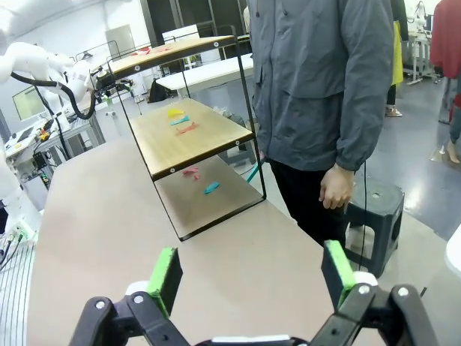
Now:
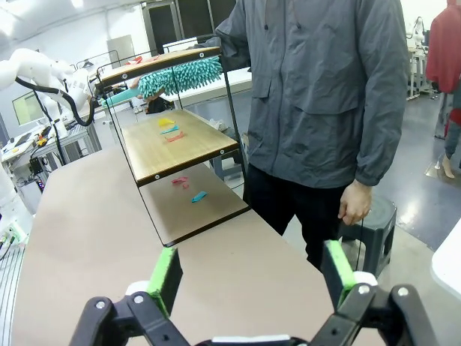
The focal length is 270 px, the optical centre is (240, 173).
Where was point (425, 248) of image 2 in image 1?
[432, 234]
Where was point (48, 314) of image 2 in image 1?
[64, 315]
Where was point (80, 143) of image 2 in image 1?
[83, 136]
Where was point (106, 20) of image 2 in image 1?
[103, 11]
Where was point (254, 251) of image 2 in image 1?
[272, 242]
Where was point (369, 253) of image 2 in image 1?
[378, 239]
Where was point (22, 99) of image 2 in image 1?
[22, 94]
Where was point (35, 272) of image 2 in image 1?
[47, 271]
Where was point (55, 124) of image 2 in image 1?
[57, 117]
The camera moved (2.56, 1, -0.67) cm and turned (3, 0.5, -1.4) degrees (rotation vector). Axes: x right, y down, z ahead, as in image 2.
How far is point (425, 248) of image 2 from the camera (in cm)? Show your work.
Match in image 1: (432, 234)
Lens distortion: too large to triangulate
Estimated depth: about 123.2 cm
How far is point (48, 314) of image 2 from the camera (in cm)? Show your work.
Match in image 1: (64, 315)
Lens distortion: too large to triangulate
Estimated depth: about 38.1 cm
